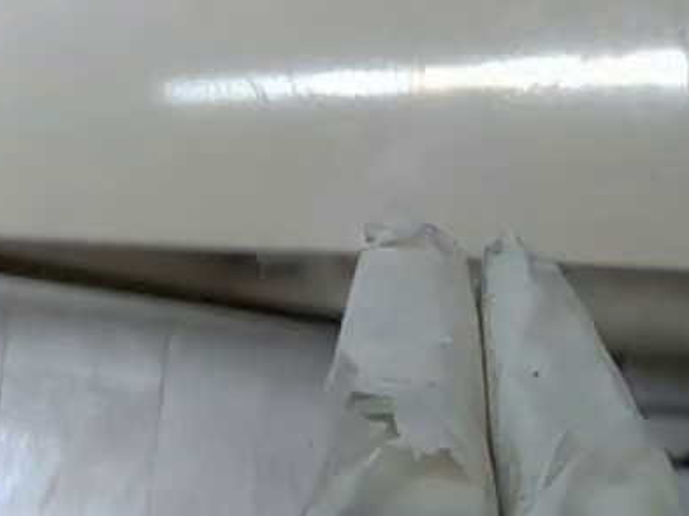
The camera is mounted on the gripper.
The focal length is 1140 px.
Operator: Who's closer to the camera, the spot at (x=20, y=146) or the spot at (x=355, y=199)?
Robot: the spot at (x=355, y=199)
Operator: Give the depth of the spot at (x=637, y=171) relative to the camera. (in cm)
Robot: 36.8 cm
Operator: Is the spot at (x=616, y=86) or is the spot at (x=310, y=148) the farther one from the camera?
Robot: the spot at (x=310, y=148)
Operator: Depth reading at the spot at (x=322, y=90)? (in cm)
Robot: 44.3 cm
Operator: How far into the scene is the spot at (x=181, y=190), counting from the camera? (in cm)
Robot: 47.3 cm
Operator: How far apart are the spot at (x=322, y=90) and the spot at (x=20, y=146) in real space, point to point? (in cm)
Robot: 16.7 cm
